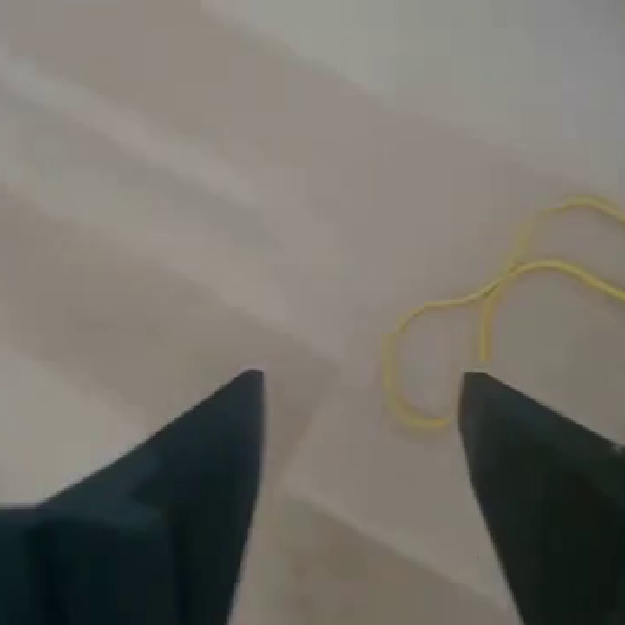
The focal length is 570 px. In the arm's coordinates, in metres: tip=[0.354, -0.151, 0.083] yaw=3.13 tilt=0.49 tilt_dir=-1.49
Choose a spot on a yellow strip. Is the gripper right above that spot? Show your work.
Yellow strip: pixel (410, 415)
Spot straight below the gripper: (352, 396)
Offset right in the image ≈ 0.020 m
Offset up in the image ≈ -0.007 m
Image right, in the arm's axes = (cos(yaw), sin(yaw)) = (cos(3.13), sin(3.13)) = (-1.000, 0.012)
Image up, in the arm's axes = (-sin(yaw), cos(yaw)) = (-0.012, -1.000)
Move = offset right * image right + offset up * image up = 0.020 * (-1.000, 0.012) + (-0.007) * (-0.012, -1.000) = (-0.020, 0.007) m
Goal = tip + move = (0.354, -0.151) + (-0.020, 0.007) = (0.334, -0.144) m
Length of the move = sqrt((-0.020)^2 + 0.007^2) = 0.021 m
Lined up (within 0.02 m)? 0.021 >= 0.02, so no
